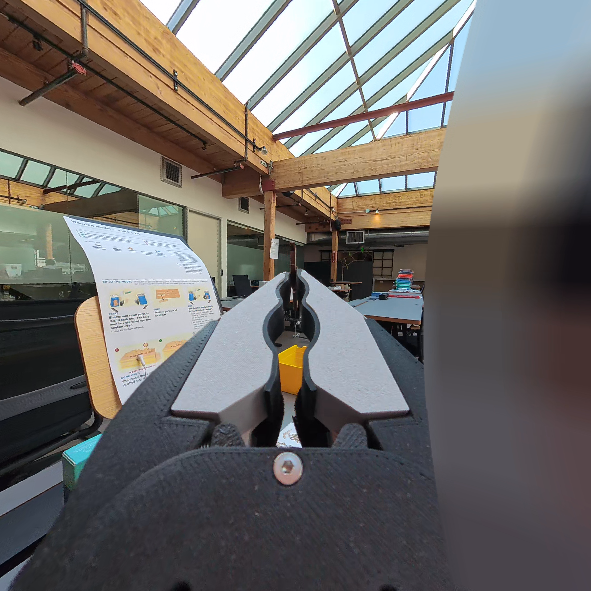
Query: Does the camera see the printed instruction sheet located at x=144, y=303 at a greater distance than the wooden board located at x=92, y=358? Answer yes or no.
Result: Yes
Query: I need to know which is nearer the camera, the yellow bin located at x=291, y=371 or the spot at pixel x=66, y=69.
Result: The yellow bin located at x=291, y=371, it seems.
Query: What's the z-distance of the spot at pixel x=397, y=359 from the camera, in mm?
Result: Looks like 79mm.
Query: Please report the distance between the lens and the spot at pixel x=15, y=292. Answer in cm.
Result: Estimated at 302.4cm.
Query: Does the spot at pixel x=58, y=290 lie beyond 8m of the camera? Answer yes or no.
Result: No
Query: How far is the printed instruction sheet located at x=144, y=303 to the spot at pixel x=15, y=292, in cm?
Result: I'd say 396.8cm.
